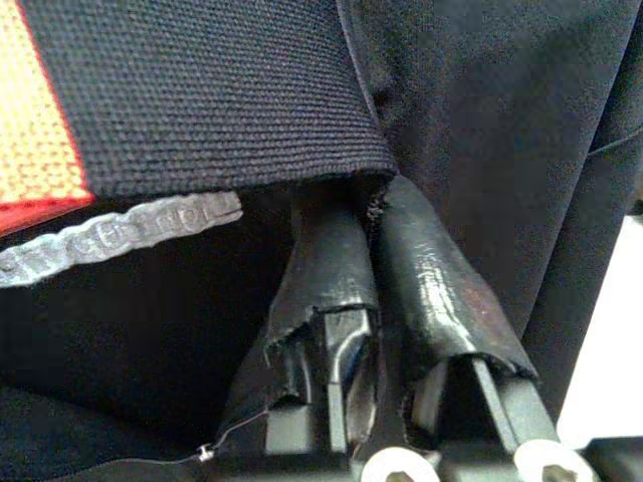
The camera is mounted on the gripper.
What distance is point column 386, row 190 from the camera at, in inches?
2.8 in.
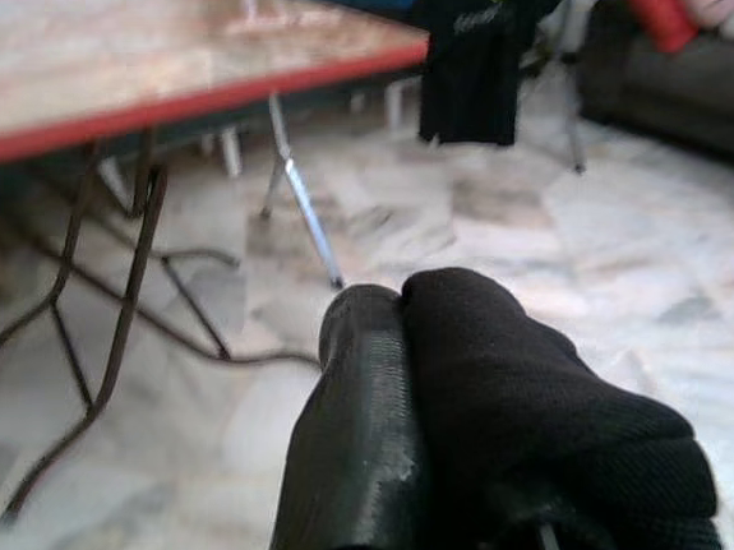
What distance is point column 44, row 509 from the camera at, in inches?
35.7 in.
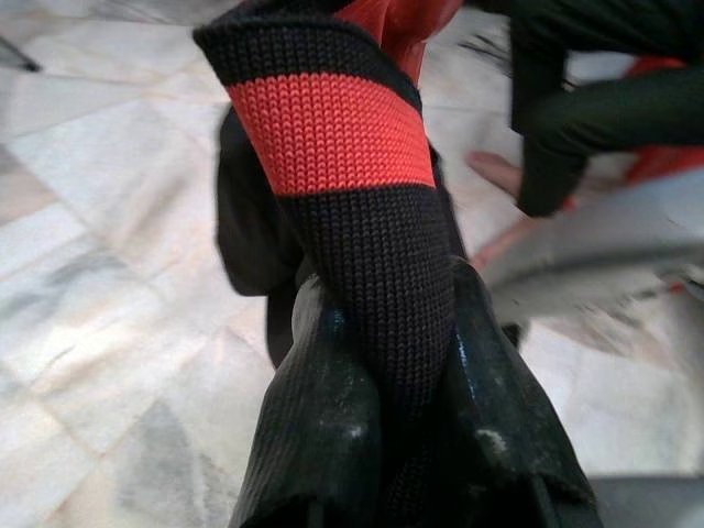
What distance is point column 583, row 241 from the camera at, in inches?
15.4 in.
